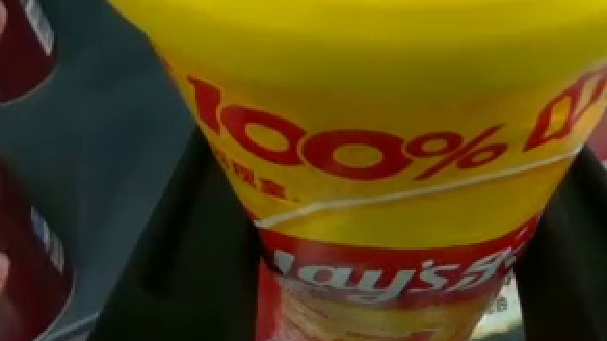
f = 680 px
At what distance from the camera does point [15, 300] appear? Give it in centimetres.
Somewhere near 26.5 cm.
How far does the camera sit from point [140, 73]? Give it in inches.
Estimated at 15.2 in.
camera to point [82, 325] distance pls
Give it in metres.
Its depth is about 0.298 m.
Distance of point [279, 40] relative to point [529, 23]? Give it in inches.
Close to 0.7 in.
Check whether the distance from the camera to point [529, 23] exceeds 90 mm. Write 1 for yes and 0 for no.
0
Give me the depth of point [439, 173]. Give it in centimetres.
Depth: 6.1 cm.
